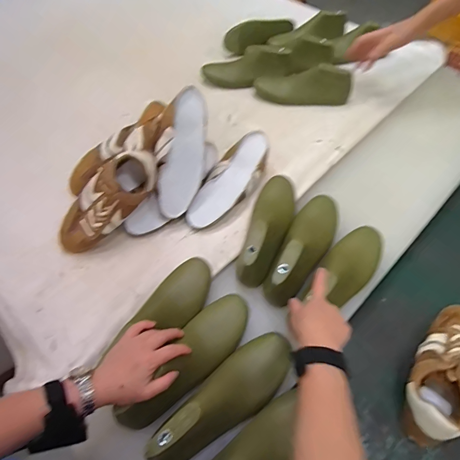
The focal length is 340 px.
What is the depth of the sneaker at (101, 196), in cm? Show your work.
Opposite edges: (151, 153), (61, 246)
True span parallel to the image plane ≈ 25.7 cm
Span in the image = √((151 − 61)² + (246 − 153)²) = 129 px
Depth = focal length × true span ÷ span in the image = 340 × 25.7 ÷ 129 = 67.7 cm
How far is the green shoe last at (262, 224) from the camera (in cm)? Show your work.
Opposite edges: (288, 178), (242, 283)
True span parallel to the image plane ≈ 22.4 cm
Span in the image = √((288 − 242)² + (283 − 178)²) = 115 px
Depth = focal length × true span ÷ span in the image = 340 × 22.4 ÷ 115 = 66.2 cm
